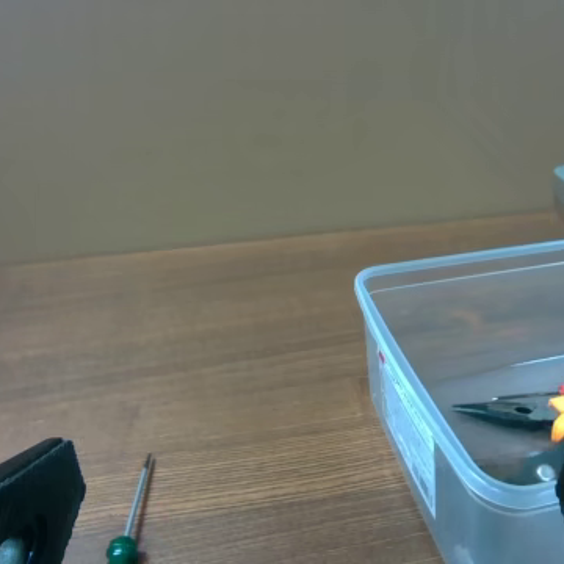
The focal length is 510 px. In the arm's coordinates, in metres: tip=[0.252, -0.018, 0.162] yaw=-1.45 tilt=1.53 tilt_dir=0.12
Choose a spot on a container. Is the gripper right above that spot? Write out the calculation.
Container: at (513, 320)
Where the gripper would land: below the image
Error right in the image ≈ 0.134 m
Error up in the image ≈ 0.247 m
Image right, in the arm's axes = (cos(yaw), sin(yaw)) = (cos(-1.45), sin(-1.45)) = (0.121, -0.993)
Image up, in the arm's axes = (-sin(yaw), cos(yaw)) = (0.993, 0.121)
Move = error right * image right + error up * image up = 0.134 * (0.121, -0.993) + 0.247 * (0.993, 0.121) = (0.261, -0.103) m
New position = tip + move = (0.252, -0.018) + (0.261, -0.103) = (0.513, -0.121) m
Distance to move = sqrt(0.261^2 + (-0.103)^2) = 0.281 m
Lined up (within 0.02 m)? 0.281 >= 0.02, so no
